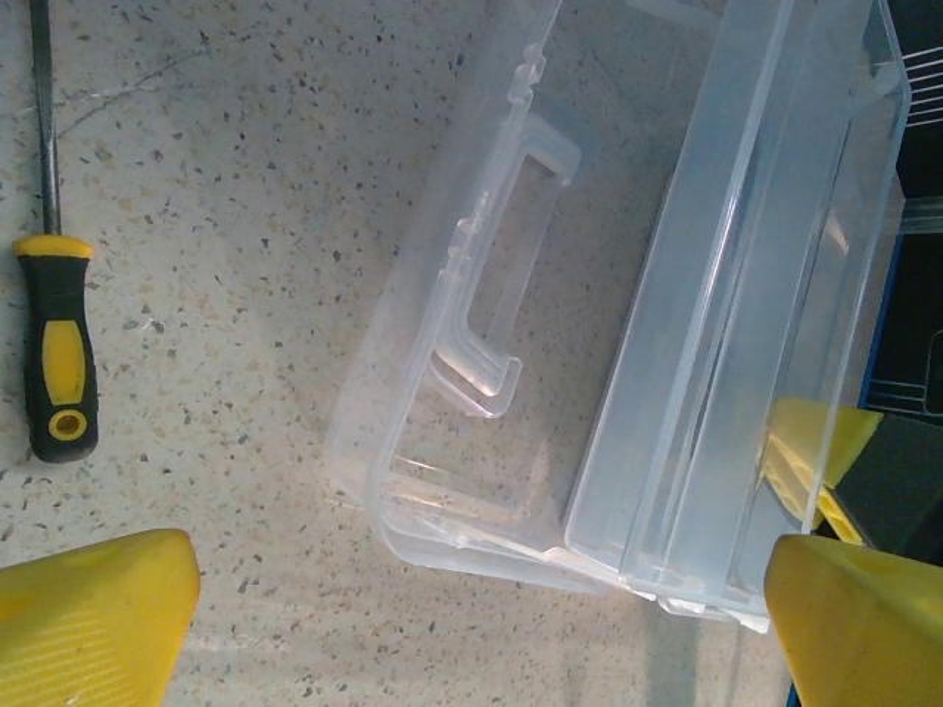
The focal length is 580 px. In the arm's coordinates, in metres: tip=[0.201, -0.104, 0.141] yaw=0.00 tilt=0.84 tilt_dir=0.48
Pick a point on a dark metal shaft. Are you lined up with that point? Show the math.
Dark metal shaft: pixel (50, 162)
Spot straight below the gripper: (201, 422)
Gap right in the picture ≈ -0.036 m
Gap up in the picture ≈ 0.078 m
Picture right, in the arm's axes = (cos(yaw), sin(yaw)) = (cos(0.00), sin(0.00)) = (1.000, 0.000)
Picture up, in the arm's axes = (-sin(yaw), cos(yaw)) = (0.000, 1.000)
Move = gap right * picture right + gap up * picture up = -0.036 * (1.000, 0.000) + 0.078 * (0.000, 1.000) = (-0.036, 0.078) m
New position = tip + move = (0.201, -0.104) + (-0.036, 0.078) = (0.165, -0.026) m
Distance to move = sqrt((-0.036)^2 + 0.078^2) = 0.086 m
Lined up (within 0.02 m)? 0.086 >= 0.02, so no
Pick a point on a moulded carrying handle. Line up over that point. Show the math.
Moulded carrying handle: pixel (501, 249)
Spot straight below the gripper: (201, 422)
Gap right in the picture ≈ 0.133 m
Gap up in the picture ≈ 0.061 m
Picture right, in the arm's axes = (cos(yaw), sin(yaw)) = (cos(0.00), sin(0.00)) = (1.000, 0.000)
Picture up, in the arm's axes = (-sin(yaw), cos(yaw)) = (0.000, 1.000)
Move = gap right * picture right + gap up * picture up = 0.133 * (1.000, 0.000) + 0.061 * (0.000, 1.000) = (0.133, 0.061) m
New position = tip + move = (0.201, -0.104) + (0.133, 0.061) = (0.334, -0.043) m
Distance to move = sqrt(0.133^2 + 0.061^2) = 0.146 m
Lined up already (within 0.02 m)? 0.146 >= 0.02, so no
